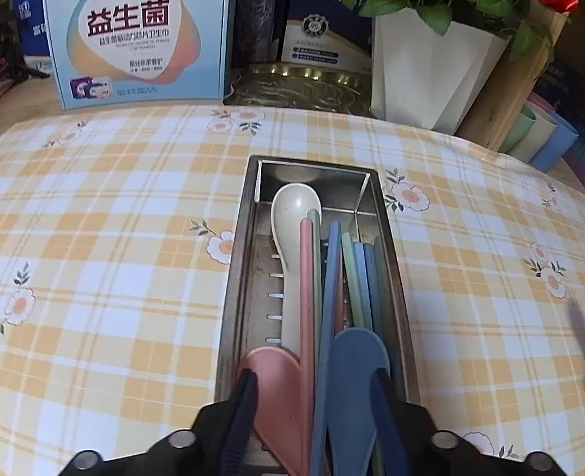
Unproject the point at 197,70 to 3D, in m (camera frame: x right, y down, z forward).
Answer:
(-0.132, -0.235, 0.411)

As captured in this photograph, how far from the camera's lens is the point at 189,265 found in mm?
223

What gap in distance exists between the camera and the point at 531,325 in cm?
22.6

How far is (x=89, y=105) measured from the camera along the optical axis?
42.8cm

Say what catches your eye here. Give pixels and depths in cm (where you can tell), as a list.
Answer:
- blue-and-white product box [133, 25]
- white spoon [290, 232]: 23.4 cm
- pink spoon [275, 402]: 15.5 cm
- steel utensil tray [241, 276]: 17.8 cm
- blue spoon [352, 418]: 14.7 cm

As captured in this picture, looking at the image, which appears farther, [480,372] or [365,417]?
[480,372]

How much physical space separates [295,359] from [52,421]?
153mm

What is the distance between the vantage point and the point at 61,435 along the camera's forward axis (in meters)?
0.13

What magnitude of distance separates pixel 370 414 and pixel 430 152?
1.006ft

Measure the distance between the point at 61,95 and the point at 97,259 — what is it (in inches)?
15.12

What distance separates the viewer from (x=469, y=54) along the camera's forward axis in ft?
0.95

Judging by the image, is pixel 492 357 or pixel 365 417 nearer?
pixel 365 417

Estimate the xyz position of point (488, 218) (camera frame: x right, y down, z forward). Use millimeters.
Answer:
(202, -27, 307)

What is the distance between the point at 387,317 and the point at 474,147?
0.31 meters

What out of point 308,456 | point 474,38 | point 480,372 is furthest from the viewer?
point 474,38

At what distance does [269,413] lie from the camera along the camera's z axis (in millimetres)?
153

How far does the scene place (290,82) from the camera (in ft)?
1.66

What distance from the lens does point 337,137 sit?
1.167 ft
